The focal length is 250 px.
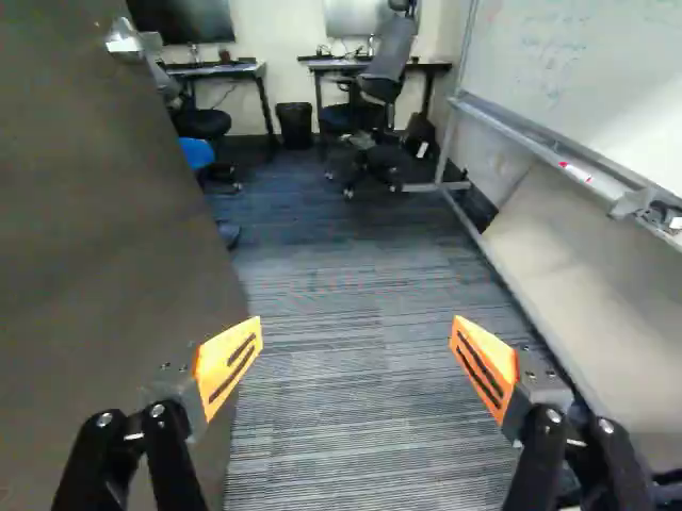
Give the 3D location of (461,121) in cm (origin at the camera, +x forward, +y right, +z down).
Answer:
(206.4, 91.3, -117.4)

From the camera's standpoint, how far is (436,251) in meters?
1.520

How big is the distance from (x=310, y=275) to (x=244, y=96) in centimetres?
235.5

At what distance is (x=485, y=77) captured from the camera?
1.245 metres

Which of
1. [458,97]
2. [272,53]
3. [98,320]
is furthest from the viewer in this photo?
[272,53]

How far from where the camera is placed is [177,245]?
2.160 ft

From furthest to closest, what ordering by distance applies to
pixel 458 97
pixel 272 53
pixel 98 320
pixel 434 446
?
pixel 272 53, pixel 458 97, pixel 434 446, pixel 98 320

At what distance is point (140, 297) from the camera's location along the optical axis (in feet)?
1.632

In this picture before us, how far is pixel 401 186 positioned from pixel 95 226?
185.2 cm

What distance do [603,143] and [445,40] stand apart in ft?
7.427

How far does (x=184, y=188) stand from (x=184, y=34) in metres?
2.410

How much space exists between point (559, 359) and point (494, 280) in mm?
482

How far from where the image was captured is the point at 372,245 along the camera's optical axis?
1.568 meters

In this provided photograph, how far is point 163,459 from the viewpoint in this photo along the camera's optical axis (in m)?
0.085

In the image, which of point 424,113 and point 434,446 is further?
point 424,113

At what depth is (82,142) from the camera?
402 mm

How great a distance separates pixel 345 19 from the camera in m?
2.166

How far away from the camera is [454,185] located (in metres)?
1.935

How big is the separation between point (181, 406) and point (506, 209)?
1602 millimetres

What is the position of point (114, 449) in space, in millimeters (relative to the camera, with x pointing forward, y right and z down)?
(95, -91, 71)

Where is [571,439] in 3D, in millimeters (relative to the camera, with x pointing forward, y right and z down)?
(99, 90, 70)

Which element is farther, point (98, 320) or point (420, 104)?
point (420, 104)

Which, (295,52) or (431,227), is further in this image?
(295,52)
